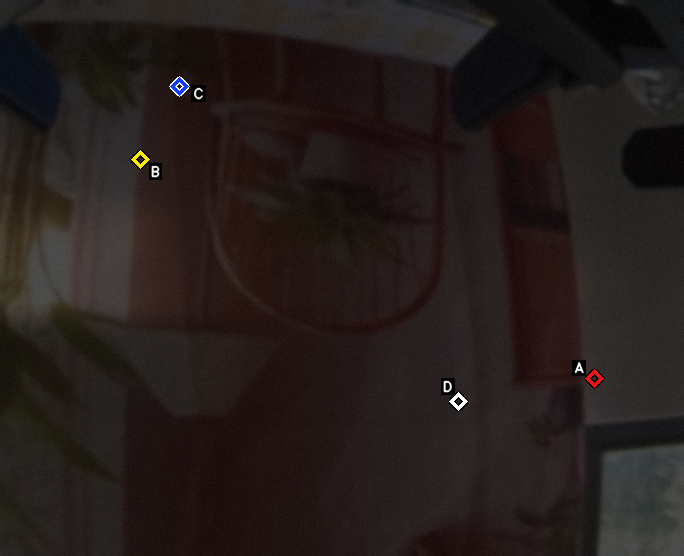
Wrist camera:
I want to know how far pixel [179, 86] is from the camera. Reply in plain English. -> The depth of pixel [179, 86] is 0.913 m.
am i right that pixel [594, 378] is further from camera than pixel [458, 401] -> yes
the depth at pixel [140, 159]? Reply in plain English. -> Pixel [140, 159] has a depth from the camera of 0.860 m.
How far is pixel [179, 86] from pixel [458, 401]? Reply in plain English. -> A string stretched from pixel [179, 86] to pixel [458, 401] would measure 0.691 m.
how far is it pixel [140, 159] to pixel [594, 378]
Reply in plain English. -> As the crow flies, pixel [140, 159] to pixel [594, 378] is 1.073 m.
